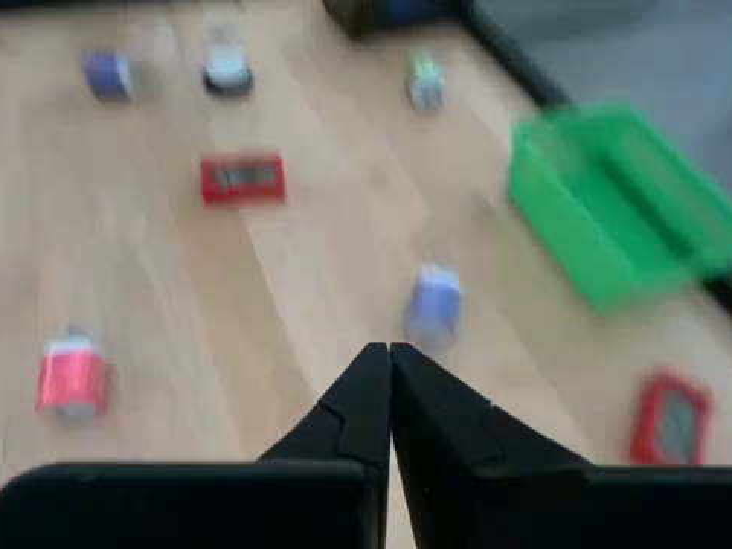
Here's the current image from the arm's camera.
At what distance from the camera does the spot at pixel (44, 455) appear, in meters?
0.248

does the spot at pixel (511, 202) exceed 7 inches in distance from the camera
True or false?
True.

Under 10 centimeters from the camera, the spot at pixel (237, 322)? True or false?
False.

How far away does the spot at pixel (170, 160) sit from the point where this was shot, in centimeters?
38.1

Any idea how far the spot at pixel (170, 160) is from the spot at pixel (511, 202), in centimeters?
27.5

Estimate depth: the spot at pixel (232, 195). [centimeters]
36.0

